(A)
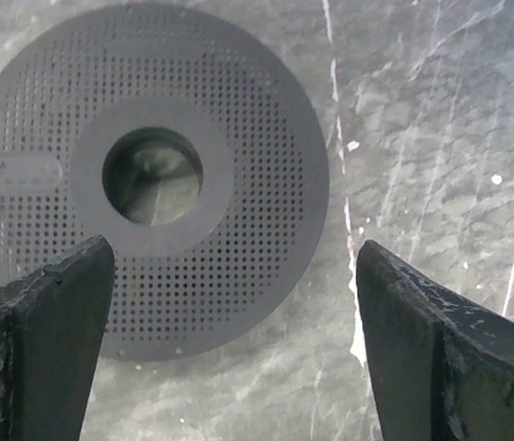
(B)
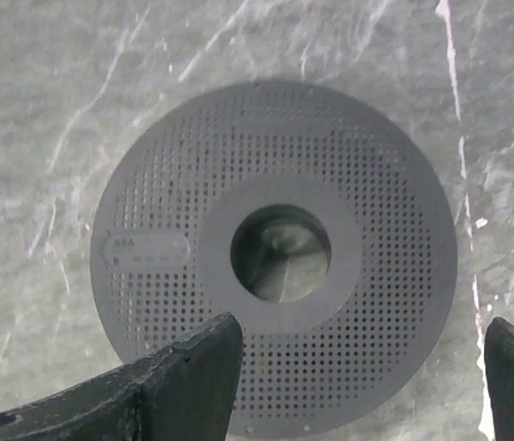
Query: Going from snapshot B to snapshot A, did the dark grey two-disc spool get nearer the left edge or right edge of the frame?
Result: left edge
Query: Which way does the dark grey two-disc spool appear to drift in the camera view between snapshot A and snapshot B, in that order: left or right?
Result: right
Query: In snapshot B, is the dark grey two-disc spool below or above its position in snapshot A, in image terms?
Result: below
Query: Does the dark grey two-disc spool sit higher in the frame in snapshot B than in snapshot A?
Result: no
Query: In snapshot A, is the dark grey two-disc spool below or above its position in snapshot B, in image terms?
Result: above
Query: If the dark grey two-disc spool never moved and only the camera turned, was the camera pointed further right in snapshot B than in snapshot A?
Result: no
